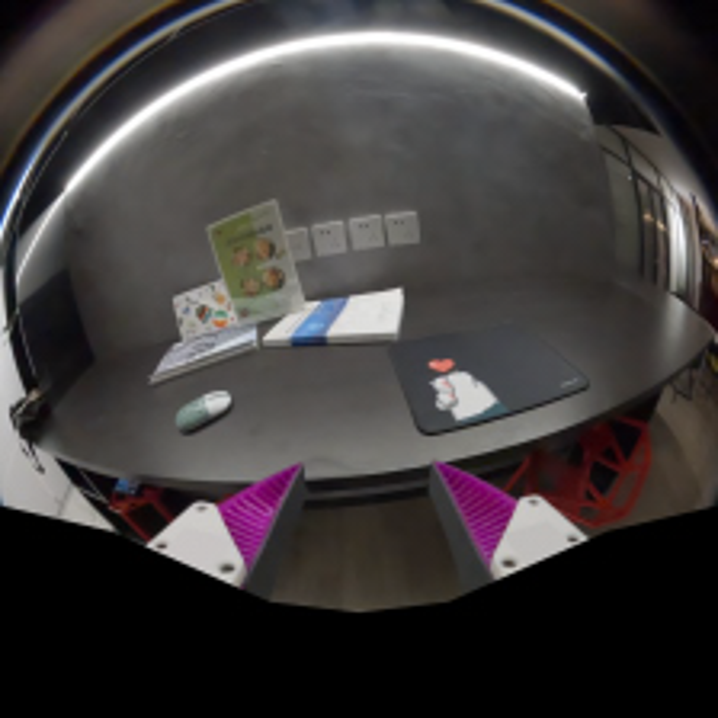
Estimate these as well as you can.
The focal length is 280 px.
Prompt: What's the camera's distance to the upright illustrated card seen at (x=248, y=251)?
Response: 658 millimeters

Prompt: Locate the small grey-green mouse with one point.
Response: (x=206, y=408)

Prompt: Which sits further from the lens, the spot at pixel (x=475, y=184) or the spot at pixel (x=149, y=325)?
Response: the spot at pixel (x=149, y=325)

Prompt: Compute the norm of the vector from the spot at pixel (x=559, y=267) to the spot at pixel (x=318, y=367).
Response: 899 millimeters

